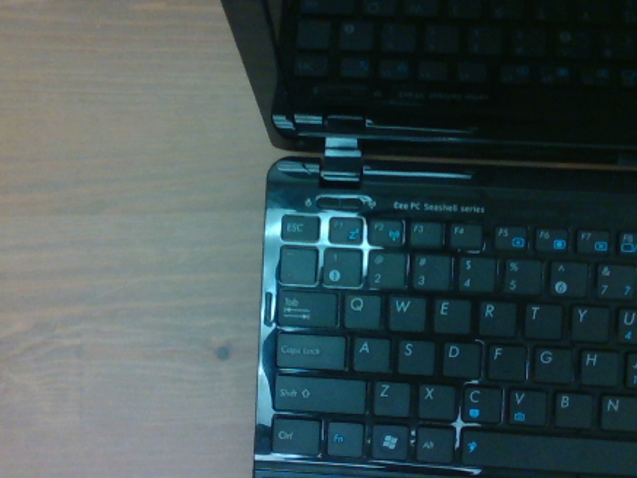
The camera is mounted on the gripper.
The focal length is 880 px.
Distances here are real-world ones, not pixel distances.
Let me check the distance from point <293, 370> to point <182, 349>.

5.8 cm

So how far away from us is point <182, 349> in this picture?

37.7 cm

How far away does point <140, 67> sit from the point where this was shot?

38.3 cm

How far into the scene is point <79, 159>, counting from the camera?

38.2 cm

